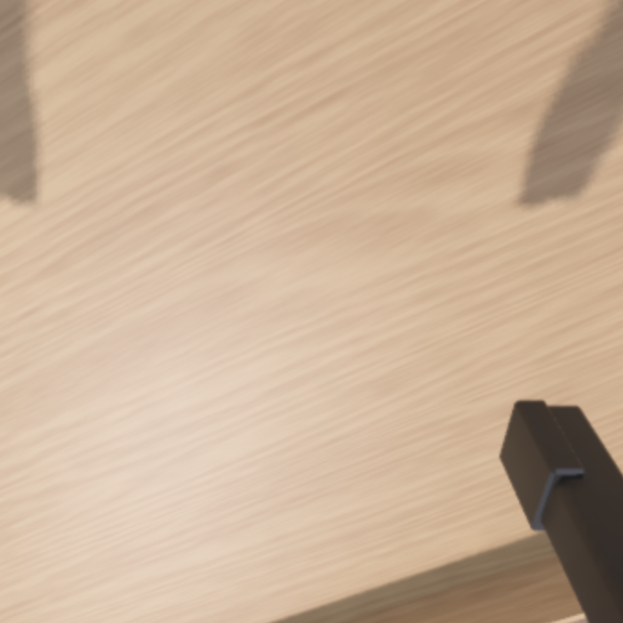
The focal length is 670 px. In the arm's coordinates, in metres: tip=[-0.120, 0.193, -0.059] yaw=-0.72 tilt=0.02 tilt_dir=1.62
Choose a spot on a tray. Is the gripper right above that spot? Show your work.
Tray: pixel (239, 270)
Going straight down, the gripper lands at: (244, 320)
Error right in the image ≈ 0.000 m
Error up in the image ≈ 0.012 m
Image right, in the arm's axes = (cos(yaw), sin(yaw)) = (cos(-0.72), sin(-0.72)) = (0.752, -0.659)
Image up, in the arm's axes = (-sin(yaw), cos(yaw)) = (0.659, 0.752)
Move = error right · image right + error up · image up = 0.000 · (0.752, -0.659) + 0.012 · (0.659, 0.752) = (0.008, 0.009) m
New position = tip + move = (-0.120, 0.193) + (0.008, 0.009) = (-0.112, 0.202) m
Length of the move = √(0.008² + 0.009²) = 0.012 m
Lined up (within 0.02 m)? 0.012 < 0.02, so yes
